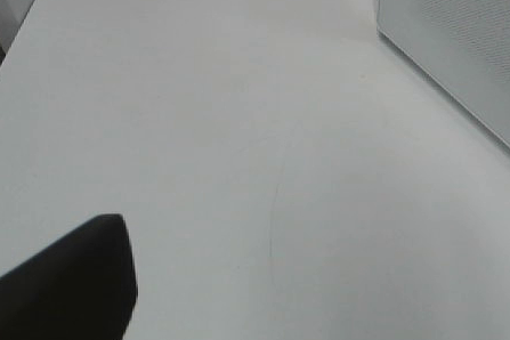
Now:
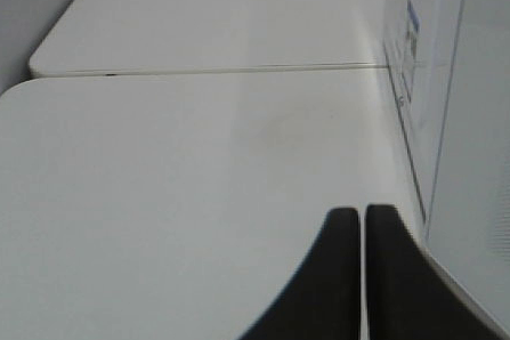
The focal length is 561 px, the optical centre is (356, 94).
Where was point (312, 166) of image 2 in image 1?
out of view
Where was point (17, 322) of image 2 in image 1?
[117, 68]
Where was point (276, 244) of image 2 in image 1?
[279, 30]
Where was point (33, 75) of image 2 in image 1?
out of view
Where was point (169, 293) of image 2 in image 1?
[211, 55]
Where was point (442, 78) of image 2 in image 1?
out of view
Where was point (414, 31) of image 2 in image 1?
out of view
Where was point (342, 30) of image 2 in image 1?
out of view
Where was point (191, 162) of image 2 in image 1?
out of view
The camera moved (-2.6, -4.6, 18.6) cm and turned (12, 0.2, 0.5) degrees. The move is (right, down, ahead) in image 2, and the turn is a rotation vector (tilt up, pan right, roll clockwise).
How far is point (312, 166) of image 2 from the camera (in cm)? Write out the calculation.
Match in image 1: out of view, so can't triangulate
Depth by eye ≈ 44.2 cm
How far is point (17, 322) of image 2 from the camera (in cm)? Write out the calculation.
Match in image 1: (117, 68)
Lens distortion: small
Corrected for the turn = (117, 68) rotated by (-12, -0.2, -0.5) degrees = (112, 189)
Parallax in y = 189 - 322 = -133 px
Pixels from centre = 189 - 94 = 95 px
Depth = (focal length · move down - pixels from centre · move ahead) / parallax = (561 · (-4.6) - 95 · 18.6) / (-133) = (-2580.6 - 1767) / (-133) = -4347.6 / (-133) = 32.7 cm
